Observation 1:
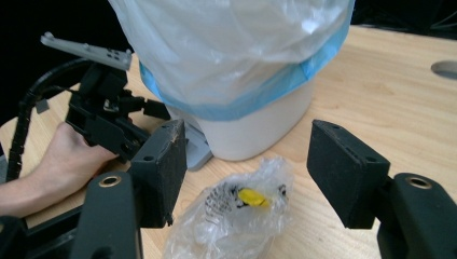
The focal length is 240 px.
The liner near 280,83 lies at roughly 21 centimeters from the camera.
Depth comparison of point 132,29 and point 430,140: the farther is point 430,140.
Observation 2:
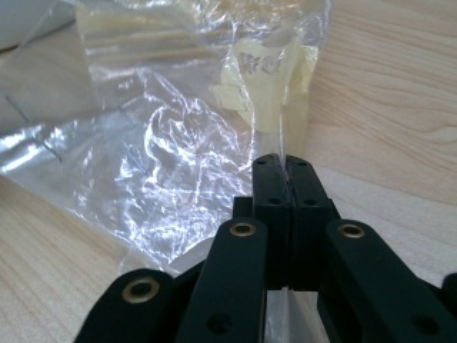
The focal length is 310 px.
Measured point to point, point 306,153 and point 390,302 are 7 centimeters apart.
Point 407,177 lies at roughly 11 centimeters from the camera.
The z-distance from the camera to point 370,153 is 12 centimeters.
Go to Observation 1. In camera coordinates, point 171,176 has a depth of 8 centimeters.
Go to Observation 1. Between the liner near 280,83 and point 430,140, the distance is 19 centimeters.
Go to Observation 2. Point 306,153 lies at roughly 12 centimeters from the camera.
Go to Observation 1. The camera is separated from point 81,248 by 5 centimeters.
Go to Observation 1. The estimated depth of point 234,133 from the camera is 24 centimeters.
